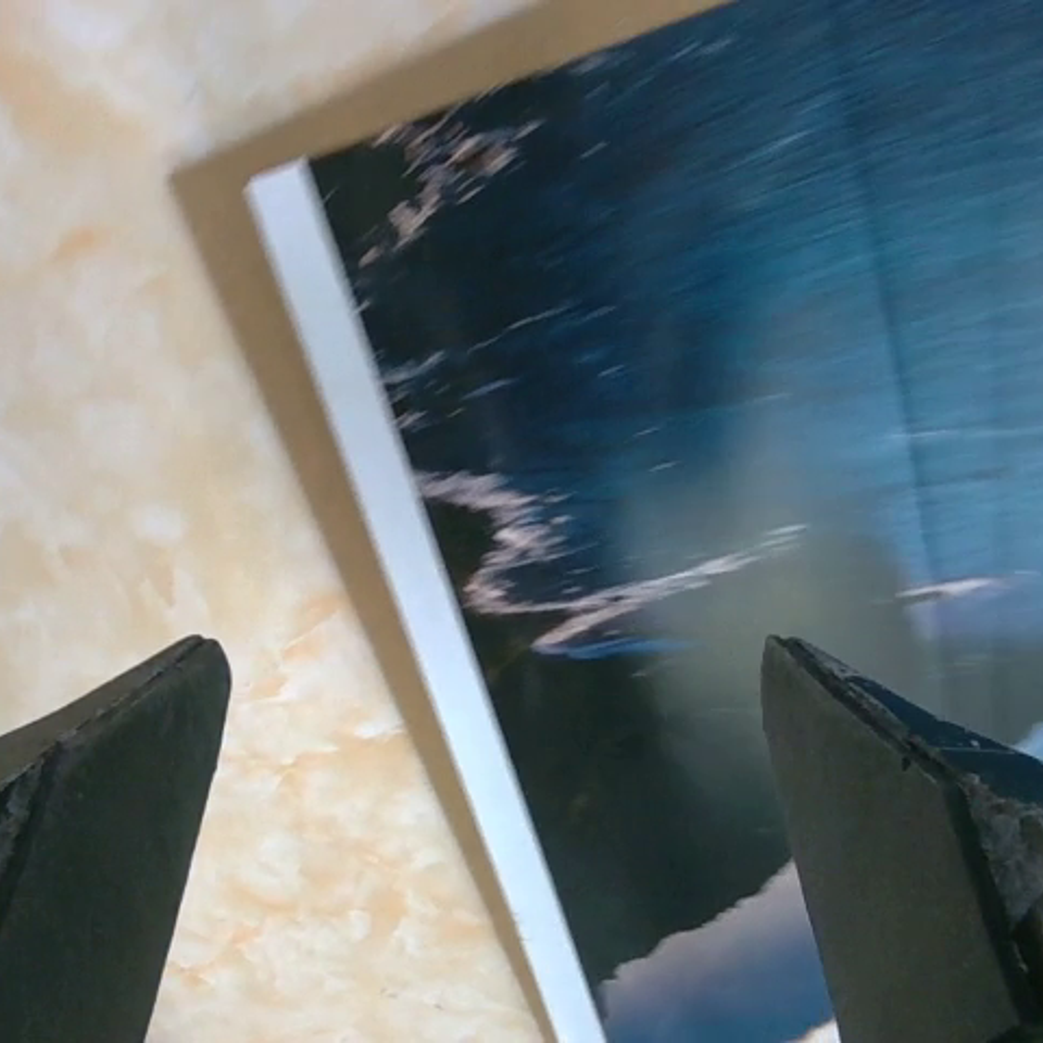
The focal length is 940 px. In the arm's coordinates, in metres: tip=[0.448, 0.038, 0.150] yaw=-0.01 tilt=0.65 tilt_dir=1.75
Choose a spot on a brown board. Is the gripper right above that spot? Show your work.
Brown board: at (466, 83)
Where the gripper would land: (552, 489)
Gap right in the picture ≈ -0.025 m
Gap up in the picture ≈ 0.109 m
Picture right, in the arm's axes = (cos(yaw), sin(yaw)) = (cos(-0.01), sin(-0.01)) = (1.000, -0.010)
Picture up, in the arm's axes = (-sin(yaw), cos(yaw)) = (0.010, 1.000)
Move = gap right * picture right + gap up * picture up = -0.025 * (1.000, -0.010) + 0.109 * (0.010, 1.000) = (-0.024, 0.109) m
New position = tip + move = (0.448, 0.038) + (-0.024, 0.109) = (0.424, 0.147) m
Length of the move = sqrt((-0.024)^2 + 0.109^2) = 0.112 m
Lined up (within 0.02 m)? 0.112 >= 0.02, so no
